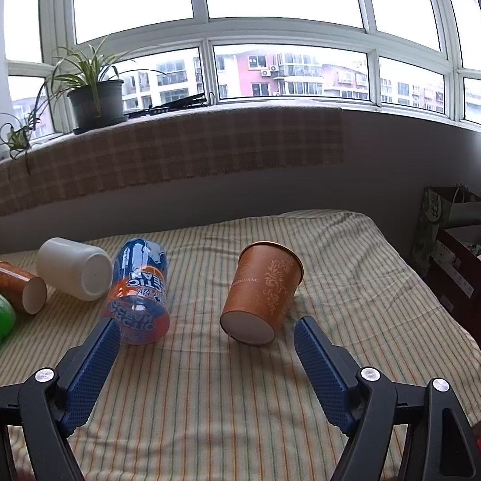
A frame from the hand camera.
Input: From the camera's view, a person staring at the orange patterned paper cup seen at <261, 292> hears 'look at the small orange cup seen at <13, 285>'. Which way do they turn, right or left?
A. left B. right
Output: A
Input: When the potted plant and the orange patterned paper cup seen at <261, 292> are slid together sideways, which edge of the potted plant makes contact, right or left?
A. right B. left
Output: A
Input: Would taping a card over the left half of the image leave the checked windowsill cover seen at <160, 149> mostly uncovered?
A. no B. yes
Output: A
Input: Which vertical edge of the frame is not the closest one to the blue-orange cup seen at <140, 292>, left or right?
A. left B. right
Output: B
